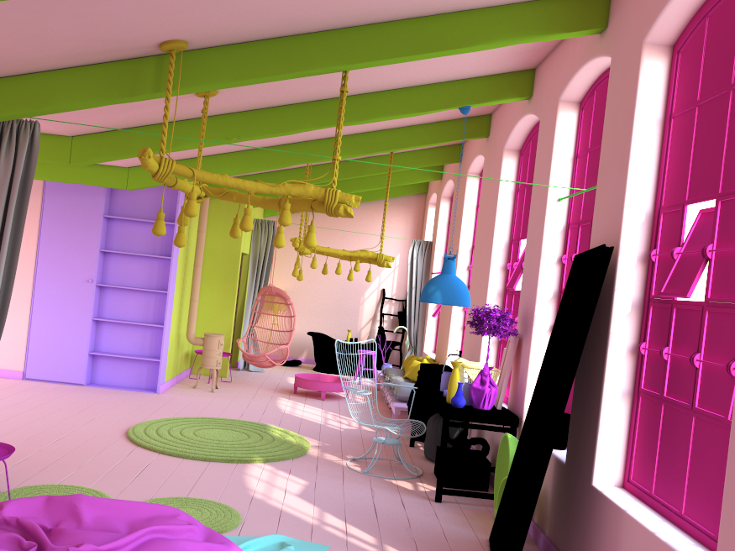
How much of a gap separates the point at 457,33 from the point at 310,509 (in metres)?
3.77

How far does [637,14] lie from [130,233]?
7478 mm

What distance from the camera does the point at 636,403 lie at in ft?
15.4

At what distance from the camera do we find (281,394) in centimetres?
1127

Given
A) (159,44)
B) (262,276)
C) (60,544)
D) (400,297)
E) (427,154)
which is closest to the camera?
(60,544)

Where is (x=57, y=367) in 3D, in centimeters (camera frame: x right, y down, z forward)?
(-421, 125, 999)

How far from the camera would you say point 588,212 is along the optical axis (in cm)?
608

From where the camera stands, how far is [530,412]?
18.1 feet

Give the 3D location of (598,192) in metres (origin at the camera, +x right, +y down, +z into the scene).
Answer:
(1.61, -0.58, 5.25)

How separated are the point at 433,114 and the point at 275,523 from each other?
5383 mm

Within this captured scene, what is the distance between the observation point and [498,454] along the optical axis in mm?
6271

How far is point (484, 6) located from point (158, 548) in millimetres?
4165

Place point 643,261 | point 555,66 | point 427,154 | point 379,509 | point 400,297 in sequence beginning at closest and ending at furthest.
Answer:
point 643,261
point 379,509
point 555,66
point 427,154
point 400,297

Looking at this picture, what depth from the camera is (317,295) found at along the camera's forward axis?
1563cm

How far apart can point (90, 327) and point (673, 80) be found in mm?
8017

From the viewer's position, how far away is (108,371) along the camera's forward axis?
33.7 ft

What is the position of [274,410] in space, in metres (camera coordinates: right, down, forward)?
(-1.24, 1.80, 9.88)

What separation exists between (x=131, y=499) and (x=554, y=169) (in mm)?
4411

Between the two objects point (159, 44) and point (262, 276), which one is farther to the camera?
point (262, 276)

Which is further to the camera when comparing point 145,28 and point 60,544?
point 145,28

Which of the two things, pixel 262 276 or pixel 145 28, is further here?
pixel 262 276

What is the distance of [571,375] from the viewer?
14.6 ft

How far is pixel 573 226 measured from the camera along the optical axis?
20.9 feet
